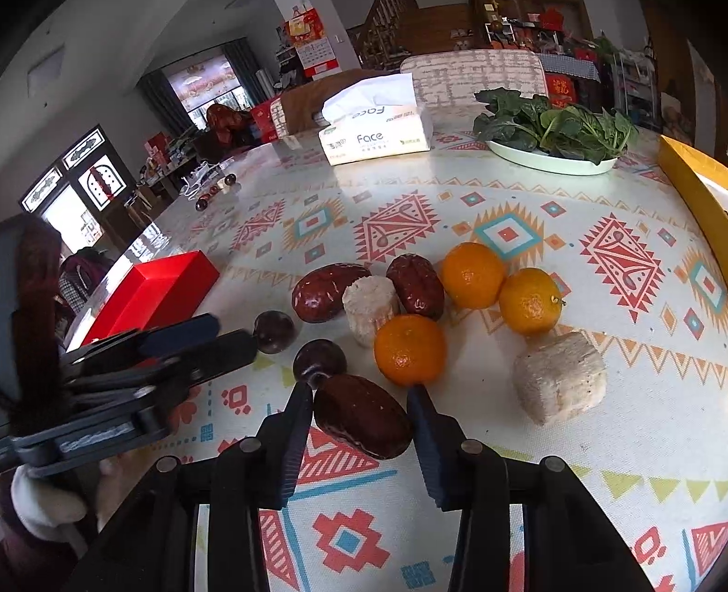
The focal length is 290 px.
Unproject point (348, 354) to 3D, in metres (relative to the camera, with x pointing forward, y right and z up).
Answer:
(0.163, -0.009, -0.034)

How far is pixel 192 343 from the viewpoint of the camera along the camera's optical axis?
0.167 metres

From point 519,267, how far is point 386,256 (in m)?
0.095

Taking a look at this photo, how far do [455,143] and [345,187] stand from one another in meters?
0.159

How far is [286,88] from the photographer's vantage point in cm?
232.5

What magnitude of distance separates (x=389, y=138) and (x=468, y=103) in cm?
53.0

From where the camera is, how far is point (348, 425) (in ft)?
0.335

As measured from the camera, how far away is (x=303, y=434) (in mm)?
95

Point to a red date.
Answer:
[361,416]

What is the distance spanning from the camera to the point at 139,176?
369.8 centimetres

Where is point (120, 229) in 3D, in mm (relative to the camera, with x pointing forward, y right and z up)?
(3444, -4057, 1222)

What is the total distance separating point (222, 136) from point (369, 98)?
11.836 feet

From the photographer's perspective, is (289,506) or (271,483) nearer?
(271,483)

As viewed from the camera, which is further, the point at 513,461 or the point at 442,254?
the point at 442,254

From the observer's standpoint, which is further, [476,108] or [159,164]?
[159,164]

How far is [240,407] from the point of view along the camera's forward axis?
0.523 ft

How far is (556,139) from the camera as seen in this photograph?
7.94 inches

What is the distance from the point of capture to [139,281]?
36.7 centimetres
